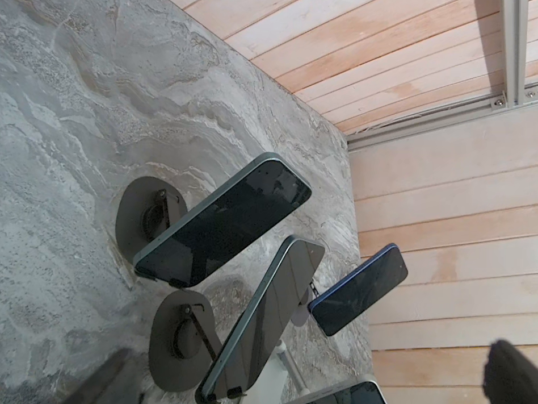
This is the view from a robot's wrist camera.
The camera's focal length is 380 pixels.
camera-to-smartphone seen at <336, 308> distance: 527 mm
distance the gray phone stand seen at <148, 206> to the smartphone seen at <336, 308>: 294 mm
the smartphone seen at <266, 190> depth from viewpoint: 306 mm
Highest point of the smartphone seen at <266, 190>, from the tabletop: 149 mm
